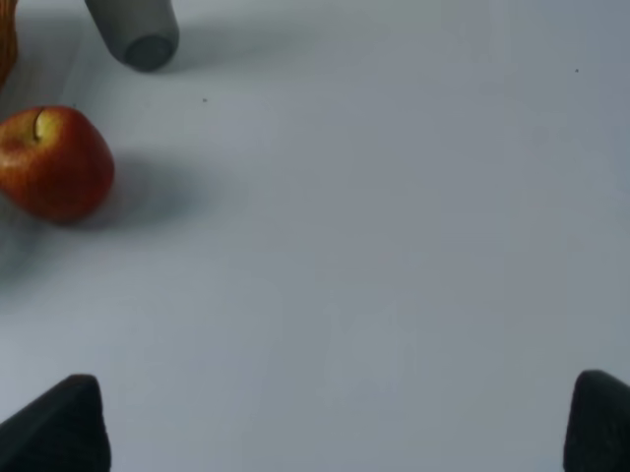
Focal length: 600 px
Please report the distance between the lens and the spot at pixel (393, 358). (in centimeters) Its depth is about 38 centimeters.
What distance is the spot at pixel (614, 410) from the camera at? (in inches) Roughly 4 inches.
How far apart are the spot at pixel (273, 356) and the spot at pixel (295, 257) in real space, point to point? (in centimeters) Just about 7 centimeters.
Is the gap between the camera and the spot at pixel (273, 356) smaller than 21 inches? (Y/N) Y
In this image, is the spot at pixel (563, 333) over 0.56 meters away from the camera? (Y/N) N
